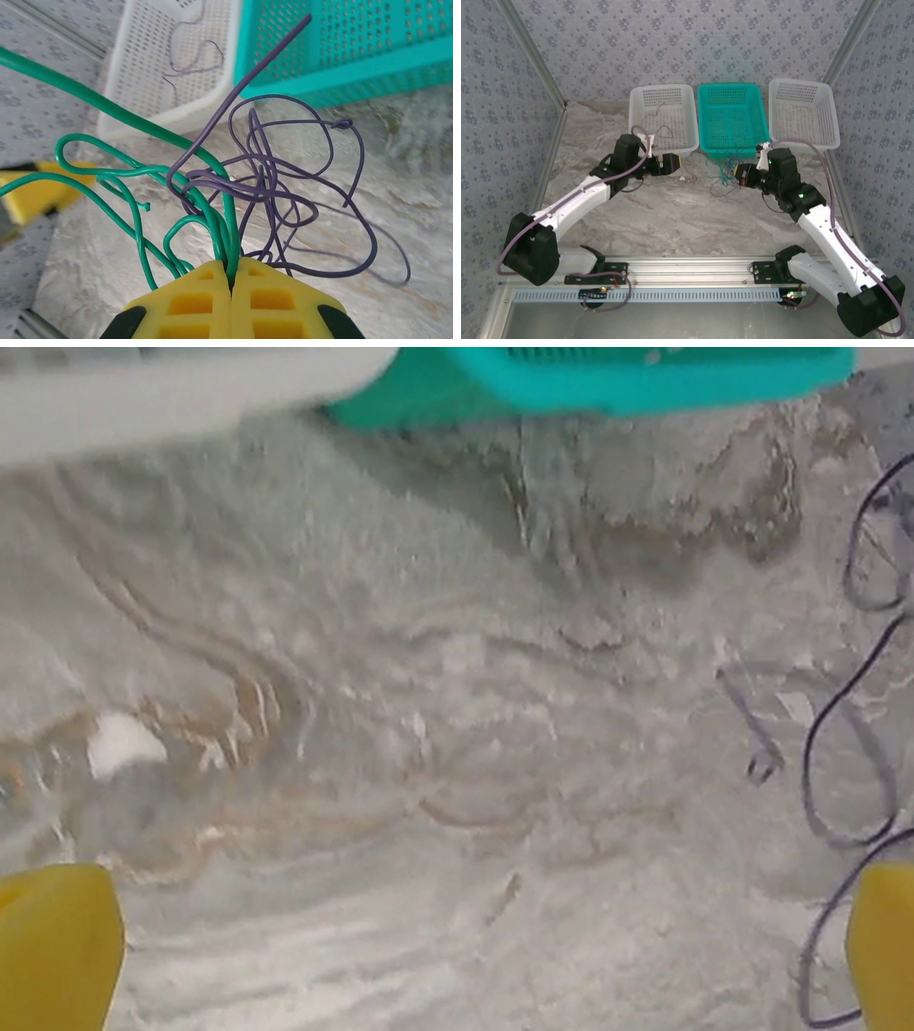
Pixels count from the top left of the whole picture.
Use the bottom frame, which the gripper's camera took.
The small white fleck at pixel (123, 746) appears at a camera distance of 244 mm.
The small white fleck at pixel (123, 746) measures 17 mm across.
